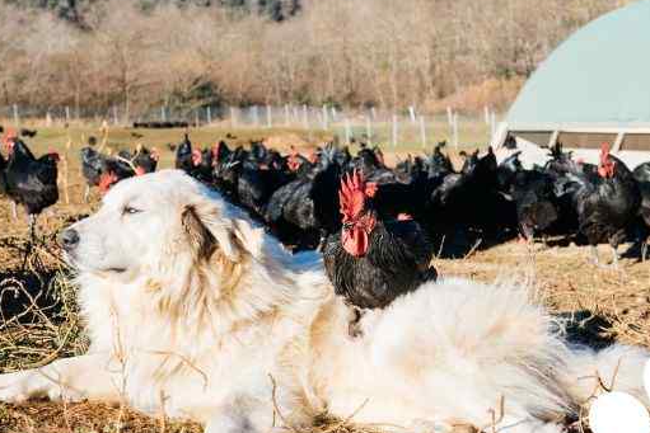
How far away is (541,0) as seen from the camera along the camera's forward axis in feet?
227

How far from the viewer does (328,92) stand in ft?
246

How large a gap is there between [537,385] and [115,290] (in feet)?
7.84

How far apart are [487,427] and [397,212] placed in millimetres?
7349

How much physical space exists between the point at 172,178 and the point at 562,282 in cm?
555

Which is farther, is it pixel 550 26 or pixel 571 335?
pixel 550 26

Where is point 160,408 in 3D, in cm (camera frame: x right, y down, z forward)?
(-82, 96, 349)

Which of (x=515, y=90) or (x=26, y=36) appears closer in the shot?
(x=515, y=90)

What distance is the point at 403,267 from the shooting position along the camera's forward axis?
4.61 meters

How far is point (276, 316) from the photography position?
4.01 m

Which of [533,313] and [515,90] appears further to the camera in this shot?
[515,90]

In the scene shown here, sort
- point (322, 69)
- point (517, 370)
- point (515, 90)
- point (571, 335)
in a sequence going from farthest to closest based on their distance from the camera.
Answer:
point (322, 69)
point (515, 90)
point (571, 335)
point (517, 370)

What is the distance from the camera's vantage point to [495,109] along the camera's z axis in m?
56.9

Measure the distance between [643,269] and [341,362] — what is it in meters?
6.87

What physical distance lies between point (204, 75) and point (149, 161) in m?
62.7

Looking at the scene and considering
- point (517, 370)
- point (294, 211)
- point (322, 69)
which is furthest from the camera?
point (322, 69)

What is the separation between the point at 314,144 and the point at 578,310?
31.5 m

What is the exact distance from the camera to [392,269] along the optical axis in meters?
4.54

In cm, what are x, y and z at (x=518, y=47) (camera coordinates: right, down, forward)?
(1837, -1607, 6631)

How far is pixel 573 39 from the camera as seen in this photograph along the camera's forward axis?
23543 mm

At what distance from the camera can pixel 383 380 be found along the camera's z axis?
3.64 m

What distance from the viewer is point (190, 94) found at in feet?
234

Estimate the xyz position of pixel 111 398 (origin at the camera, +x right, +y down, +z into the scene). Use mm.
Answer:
(-1270, 1081, 4135)
